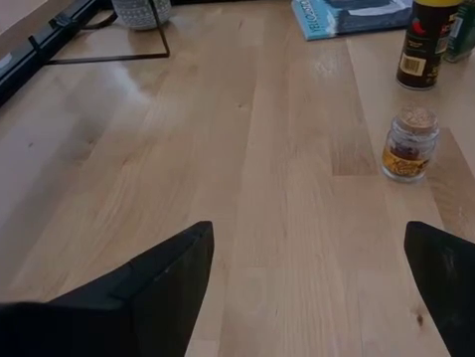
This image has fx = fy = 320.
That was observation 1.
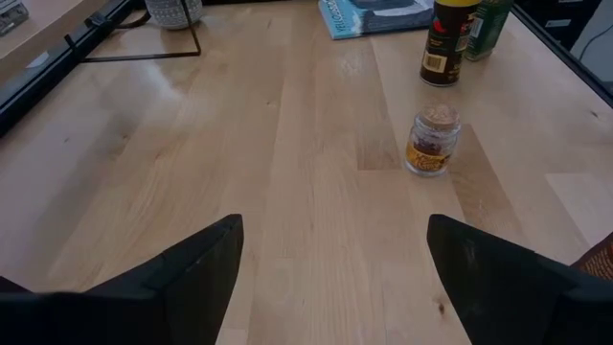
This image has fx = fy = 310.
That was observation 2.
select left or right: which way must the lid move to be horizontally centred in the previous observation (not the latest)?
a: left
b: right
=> a: left
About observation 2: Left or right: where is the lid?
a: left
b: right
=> b: right
